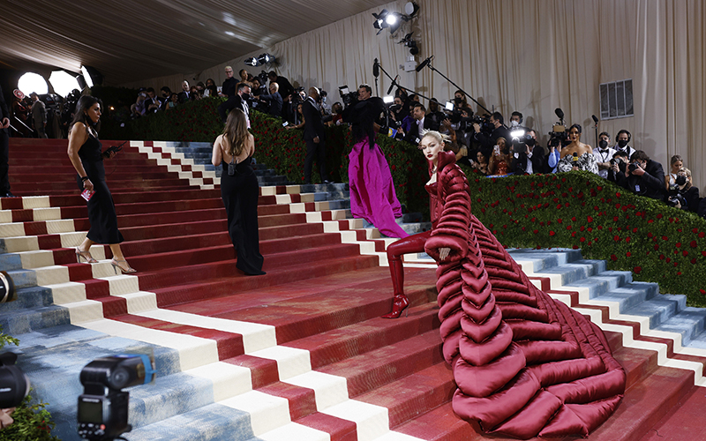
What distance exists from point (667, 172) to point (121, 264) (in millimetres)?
8614

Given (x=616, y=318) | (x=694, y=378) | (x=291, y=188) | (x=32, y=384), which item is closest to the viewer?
(x=32, y=384)

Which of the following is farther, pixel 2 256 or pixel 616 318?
pixel 616 318

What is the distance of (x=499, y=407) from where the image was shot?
2889 mm

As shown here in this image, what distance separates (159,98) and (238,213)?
1100 cm

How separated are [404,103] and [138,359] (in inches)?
355

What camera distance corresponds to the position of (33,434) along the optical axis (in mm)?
2145

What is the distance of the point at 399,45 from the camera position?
12977 mm

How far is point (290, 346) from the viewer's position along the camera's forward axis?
3.49m

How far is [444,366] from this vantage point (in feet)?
12.2

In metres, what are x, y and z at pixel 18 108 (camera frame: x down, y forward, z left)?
(-2.46, 11.92, 7.38)

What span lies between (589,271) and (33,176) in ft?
24.0

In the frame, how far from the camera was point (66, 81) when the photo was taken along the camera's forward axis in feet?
63.6

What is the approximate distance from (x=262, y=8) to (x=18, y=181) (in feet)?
25.1

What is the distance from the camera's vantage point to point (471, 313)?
3.02 meters

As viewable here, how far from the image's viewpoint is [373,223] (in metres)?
7.36

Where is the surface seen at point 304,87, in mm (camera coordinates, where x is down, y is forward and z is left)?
(-3815, 15539, 1381)

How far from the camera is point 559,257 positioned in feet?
21.4

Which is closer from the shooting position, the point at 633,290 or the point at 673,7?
the point at 633,290

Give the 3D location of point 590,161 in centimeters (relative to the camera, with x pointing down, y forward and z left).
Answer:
(-80, 738, -324)

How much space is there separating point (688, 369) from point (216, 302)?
3.89 m

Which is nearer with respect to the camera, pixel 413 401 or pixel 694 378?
pixel 413 401

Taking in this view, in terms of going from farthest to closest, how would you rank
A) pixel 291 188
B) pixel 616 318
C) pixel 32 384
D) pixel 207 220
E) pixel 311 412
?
pixel 291 188 → pixel 207 220 → pixel 616 318 → pixel 311 412 → pixel 32 384
